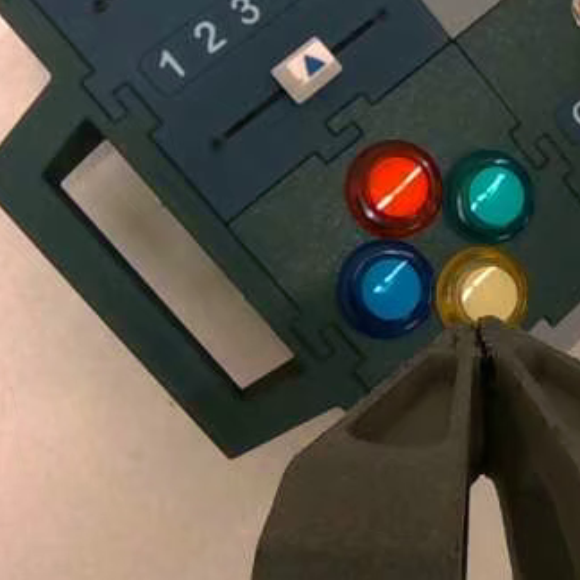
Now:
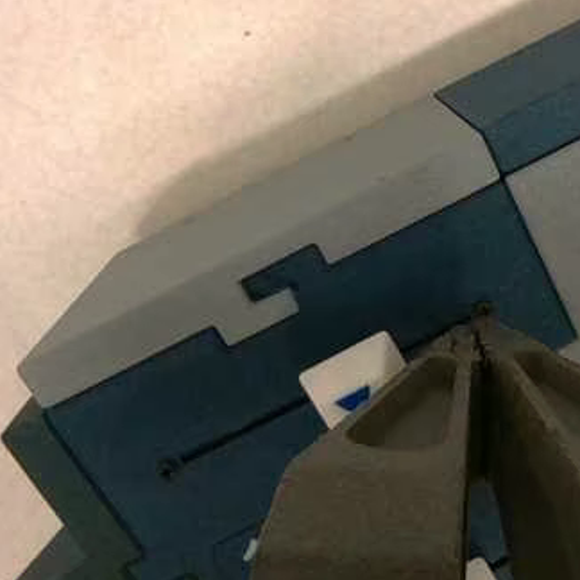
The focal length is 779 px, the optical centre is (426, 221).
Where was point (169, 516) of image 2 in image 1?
[105, 40]
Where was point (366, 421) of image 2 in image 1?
on the gripper
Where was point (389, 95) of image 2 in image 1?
out of view
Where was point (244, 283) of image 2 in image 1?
out of view
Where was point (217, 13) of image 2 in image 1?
out of view
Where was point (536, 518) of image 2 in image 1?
on the gripper
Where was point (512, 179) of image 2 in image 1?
out of view
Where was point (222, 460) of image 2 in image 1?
out of view
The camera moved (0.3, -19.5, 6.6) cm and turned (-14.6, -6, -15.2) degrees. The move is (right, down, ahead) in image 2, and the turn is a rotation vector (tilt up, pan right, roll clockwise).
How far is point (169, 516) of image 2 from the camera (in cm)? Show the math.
Match in image 1: (105, 40)
Lens distortion: small
Corrected for the turn = (105, 40) rotated by (14.6, 6, 15.2) degrees = (256, -251)
Shift in y = -251 - 516 = -767 px
Pixels from centre = -251 - 221 = -472 px
Depth = (focal length * move down - pixels from centre * move ahead) / shift = (779 * (-19.5) - (-472) * 6.6) / (-767) = (-15190.5 - (-3115.2)) / (-767) = -12075.3 / (-767) = 15.7 cm
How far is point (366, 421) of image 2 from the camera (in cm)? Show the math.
Match in image 1: it moves with the camera, so can't triangulate
Estimated depth: about 9.5 cm
